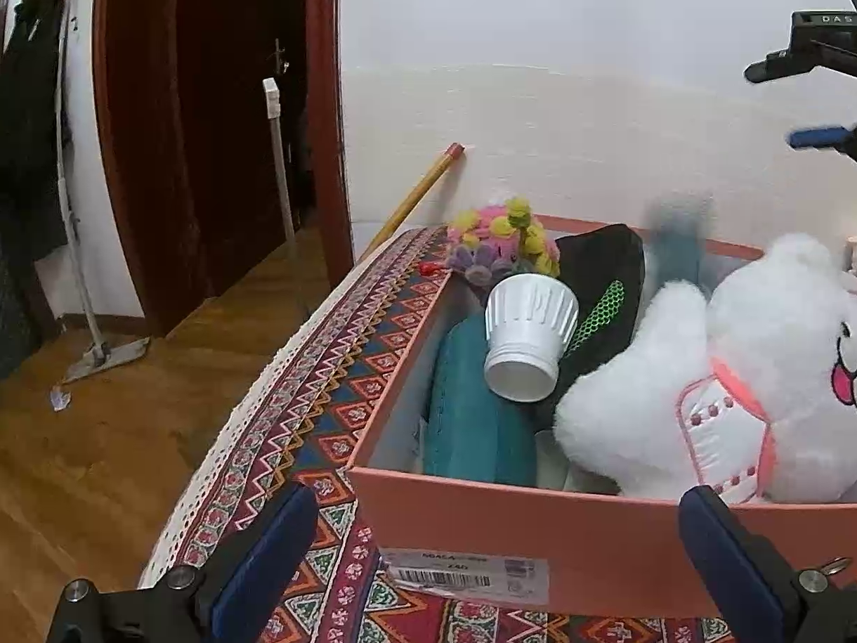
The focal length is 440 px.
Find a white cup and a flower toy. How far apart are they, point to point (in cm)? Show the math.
White cup: at (528, 334), depth ≈ 23.5 cm
Flower toy: at (504, 235), depth ≈ 26.2 cm
Gap in the image plane ≈ 6.5 cm
Depth gap = 26.2 - 23.5 = 2.7 cm
Straight-line distance = sqrt(gap in the image plane^2 + depth gap^2) = sqrt(6.5^2 + 2.7^2) = 7.0 cm
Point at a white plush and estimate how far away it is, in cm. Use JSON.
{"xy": [760, 376], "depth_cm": 17.7}
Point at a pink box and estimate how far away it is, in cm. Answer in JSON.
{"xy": [604, 551], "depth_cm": 17.3}
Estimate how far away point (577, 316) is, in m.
0.26
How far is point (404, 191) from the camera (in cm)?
78.5
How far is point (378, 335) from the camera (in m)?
0.45
